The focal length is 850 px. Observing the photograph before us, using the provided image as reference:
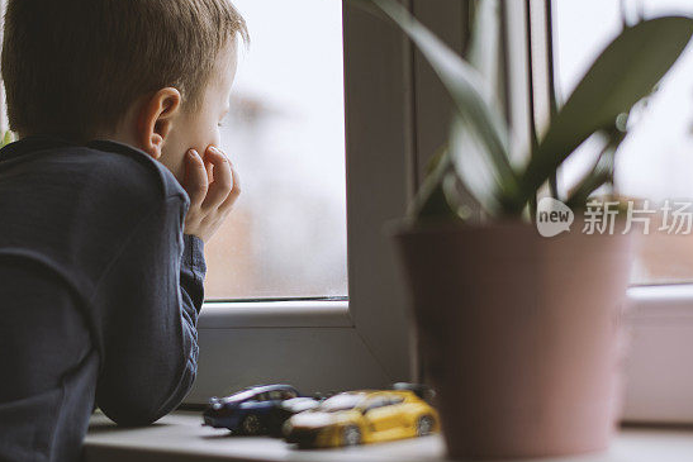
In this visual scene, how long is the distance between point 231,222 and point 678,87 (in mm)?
563

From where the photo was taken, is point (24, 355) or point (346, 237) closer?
point (24, 355)

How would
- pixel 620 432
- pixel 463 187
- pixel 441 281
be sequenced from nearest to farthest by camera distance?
1. pixel 441 281
2. pixel 620 432
3. pixel 463 187

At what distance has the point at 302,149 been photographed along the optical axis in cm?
100

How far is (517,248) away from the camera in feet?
1.63

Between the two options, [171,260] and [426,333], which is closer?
[426,333]

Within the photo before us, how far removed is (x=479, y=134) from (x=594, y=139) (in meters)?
0.11

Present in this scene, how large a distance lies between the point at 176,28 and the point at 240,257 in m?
0.31

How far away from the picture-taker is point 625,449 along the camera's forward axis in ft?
1.83

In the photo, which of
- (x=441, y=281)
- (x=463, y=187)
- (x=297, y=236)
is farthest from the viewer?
(x=297, y=236)

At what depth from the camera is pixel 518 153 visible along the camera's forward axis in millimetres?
791

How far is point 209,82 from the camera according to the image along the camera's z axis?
0.91m

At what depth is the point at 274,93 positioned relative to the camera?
1.04 m

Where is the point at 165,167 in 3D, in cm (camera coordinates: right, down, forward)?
(-17, -6, 82)

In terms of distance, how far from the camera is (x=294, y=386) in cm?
89

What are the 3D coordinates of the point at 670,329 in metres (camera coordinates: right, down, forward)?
(0.25, 0.08, 0.66)

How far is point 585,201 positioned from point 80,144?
1.57ft

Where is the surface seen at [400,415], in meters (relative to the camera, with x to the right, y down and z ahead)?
(0.04, 0.14, 0.66)

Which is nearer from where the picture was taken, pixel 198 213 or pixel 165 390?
pixel 165 390

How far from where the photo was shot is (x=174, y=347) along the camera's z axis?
0.74 m

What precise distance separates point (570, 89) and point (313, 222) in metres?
0.49

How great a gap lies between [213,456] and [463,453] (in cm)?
20

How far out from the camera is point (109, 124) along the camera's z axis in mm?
857
